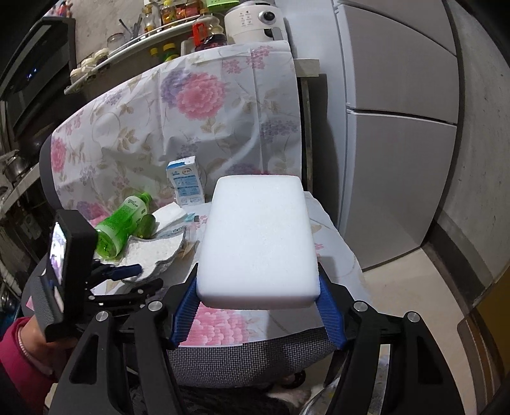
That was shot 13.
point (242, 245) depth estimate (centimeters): 11
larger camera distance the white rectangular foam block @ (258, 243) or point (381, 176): point (381, 176)
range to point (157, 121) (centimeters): 36
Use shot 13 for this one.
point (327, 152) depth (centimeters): 54
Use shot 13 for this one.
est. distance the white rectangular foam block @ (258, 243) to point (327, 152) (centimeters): 53
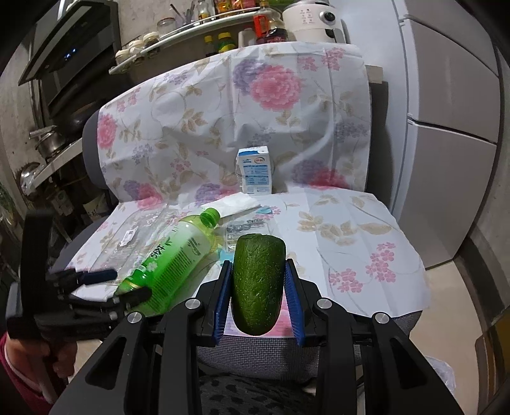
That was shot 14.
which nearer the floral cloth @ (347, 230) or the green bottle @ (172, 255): green bottle
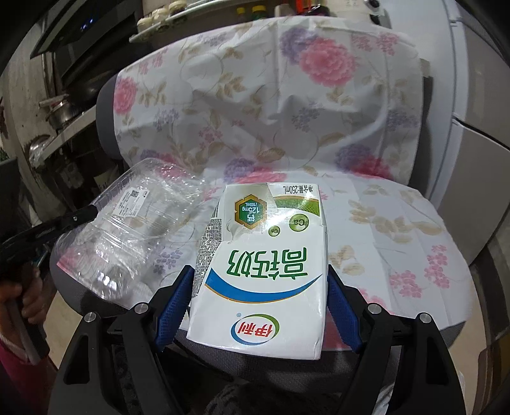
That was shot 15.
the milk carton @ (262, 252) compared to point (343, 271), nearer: milk carton @ (262, 252)
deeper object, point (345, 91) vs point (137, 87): point (137, 87)
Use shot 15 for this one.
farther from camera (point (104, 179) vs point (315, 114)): point (104, 179)
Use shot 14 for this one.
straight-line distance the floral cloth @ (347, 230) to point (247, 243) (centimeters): 24
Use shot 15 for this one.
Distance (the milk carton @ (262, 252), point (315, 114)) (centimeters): 33
